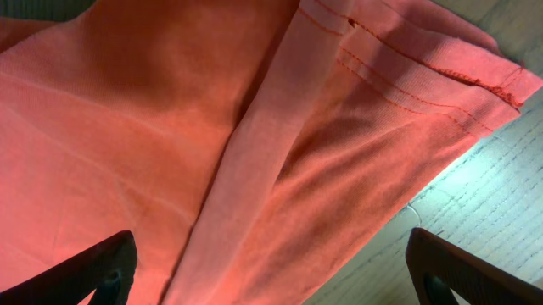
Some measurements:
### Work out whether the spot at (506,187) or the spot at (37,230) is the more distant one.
The spot at (37,230).

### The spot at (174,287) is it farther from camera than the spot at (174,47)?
Yes.

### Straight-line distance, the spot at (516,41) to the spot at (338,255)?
About 0.151 m.

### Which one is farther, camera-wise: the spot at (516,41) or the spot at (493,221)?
The spot at (493,221).

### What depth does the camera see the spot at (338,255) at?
About 0.188 m.

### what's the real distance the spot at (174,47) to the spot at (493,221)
About 0.209 m.

